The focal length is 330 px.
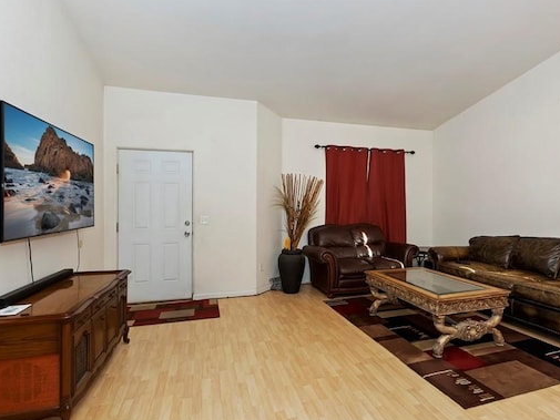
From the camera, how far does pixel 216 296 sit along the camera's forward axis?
443 cm

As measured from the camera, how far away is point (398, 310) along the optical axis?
371 centimetres

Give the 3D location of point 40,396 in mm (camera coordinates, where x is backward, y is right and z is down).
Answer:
(-1841, -1246, 977)

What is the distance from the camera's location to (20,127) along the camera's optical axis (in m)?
2.08

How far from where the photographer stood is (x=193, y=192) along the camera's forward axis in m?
4.38

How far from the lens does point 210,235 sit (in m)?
4.42

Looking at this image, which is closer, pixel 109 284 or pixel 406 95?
pixel 109 284

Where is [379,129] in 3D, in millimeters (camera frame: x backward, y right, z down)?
(-5513, 1737, -1401)

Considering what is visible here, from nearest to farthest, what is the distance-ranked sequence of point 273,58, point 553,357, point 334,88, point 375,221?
point 553,357, point 273,58, point 334,88, point 375,221

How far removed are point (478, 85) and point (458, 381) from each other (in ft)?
12.5

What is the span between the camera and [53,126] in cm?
247

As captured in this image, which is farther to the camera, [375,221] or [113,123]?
[375,221]

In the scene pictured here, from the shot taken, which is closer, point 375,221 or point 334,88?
point 334,88

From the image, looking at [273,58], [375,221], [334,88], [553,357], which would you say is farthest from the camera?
[375,221]

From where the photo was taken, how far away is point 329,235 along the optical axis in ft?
16.1

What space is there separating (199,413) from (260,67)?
332 cm

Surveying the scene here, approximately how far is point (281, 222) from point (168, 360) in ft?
9.02

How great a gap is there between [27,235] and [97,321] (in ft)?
2.26

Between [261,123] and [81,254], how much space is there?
264 cm

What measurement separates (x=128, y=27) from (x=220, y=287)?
3082 millimetres

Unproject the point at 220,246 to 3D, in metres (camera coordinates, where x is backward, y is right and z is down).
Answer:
(-4.45, -0.78, 0.49)

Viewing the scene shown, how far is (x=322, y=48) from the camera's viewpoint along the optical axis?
3.37m

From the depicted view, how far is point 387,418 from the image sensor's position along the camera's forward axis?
1866 mm
